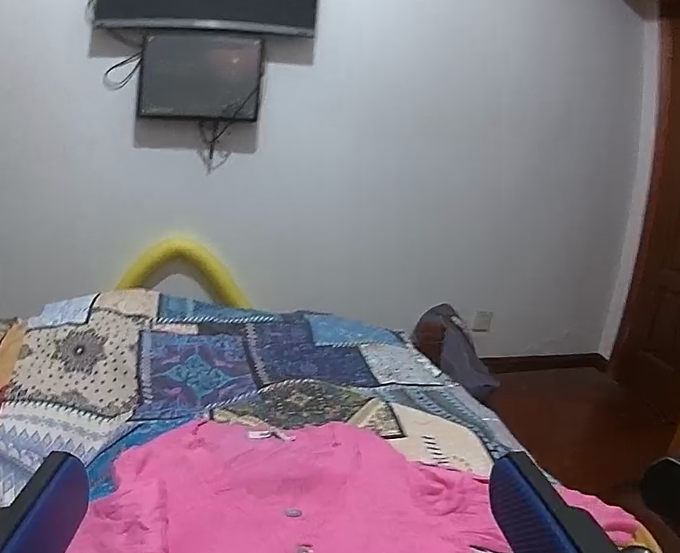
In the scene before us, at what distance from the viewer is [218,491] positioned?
42.5cm

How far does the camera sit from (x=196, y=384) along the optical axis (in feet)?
2.39

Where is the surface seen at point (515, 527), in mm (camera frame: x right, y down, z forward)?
(42, 57, 96)

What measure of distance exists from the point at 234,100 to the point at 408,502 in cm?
135.2

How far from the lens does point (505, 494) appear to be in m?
0.10

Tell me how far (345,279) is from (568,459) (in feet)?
3.61

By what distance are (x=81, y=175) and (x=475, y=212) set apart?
1506 mm

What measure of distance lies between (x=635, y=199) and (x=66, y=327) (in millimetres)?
2501

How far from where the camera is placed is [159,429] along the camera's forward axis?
21.47 inches

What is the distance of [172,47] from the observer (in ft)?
4.47

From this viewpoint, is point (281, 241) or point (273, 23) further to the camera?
point (281, 241)

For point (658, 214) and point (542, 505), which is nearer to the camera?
point (542, 505)

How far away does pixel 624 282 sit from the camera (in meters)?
2.22

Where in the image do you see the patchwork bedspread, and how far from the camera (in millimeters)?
(209, 363), 799 millimeters

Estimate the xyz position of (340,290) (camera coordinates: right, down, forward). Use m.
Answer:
(0.000, 0.054, 1.851)

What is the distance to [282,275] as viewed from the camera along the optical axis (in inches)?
69.50

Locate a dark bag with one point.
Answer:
(453, 348)

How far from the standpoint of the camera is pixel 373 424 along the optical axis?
0.60m

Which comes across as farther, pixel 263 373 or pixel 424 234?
pixel 424 234
